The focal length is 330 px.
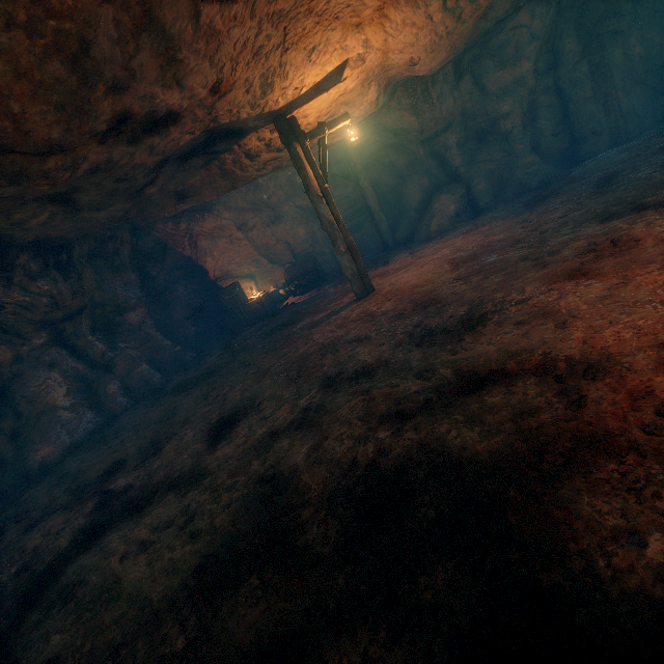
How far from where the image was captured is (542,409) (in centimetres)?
284

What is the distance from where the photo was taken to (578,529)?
6.40 feet

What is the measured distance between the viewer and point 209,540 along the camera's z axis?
127 inches

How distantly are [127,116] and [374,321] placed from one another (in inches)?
207

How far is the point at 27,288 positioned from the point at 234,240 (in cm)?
905

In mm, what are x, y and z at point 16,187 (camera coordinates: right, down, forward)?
(-4527, -2074, 4758)

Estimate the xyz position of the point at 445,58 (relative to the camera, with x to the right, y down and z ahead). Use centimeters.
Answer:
(297, -714, 867)

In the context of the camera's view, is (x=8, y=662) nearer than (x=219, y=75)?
Yes

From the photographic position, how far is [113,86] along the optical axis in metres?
4.21

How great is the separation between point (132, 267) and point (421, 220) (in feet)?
36.7

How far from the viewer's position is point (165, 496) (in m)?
4.35

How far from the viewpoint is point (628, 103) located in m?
11.2

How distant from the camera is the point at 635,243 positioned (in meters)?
4.46

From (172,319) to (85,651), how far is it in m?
12.6

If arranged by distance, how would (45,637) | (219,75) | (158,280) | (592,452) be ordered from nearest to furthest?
(592,452) → (45,637) → (219,75) → (158,280)

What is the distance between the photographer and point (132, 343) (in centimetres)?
1180

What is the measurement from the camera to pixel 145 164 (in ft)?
21.3

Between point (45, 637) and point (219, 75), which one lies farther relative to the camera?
point (219, 75)

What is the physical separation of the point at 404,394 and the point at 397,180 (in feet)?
42.8

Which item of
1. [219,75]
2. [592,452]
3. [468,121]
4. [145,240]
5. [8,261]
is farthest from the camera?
[145,240]

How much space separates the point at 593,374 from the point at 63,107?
6410mm

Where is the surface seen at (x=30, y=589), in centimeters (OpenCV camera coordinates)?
(-349, 299, 385)

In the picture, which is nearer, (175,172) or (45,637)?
(45,637)
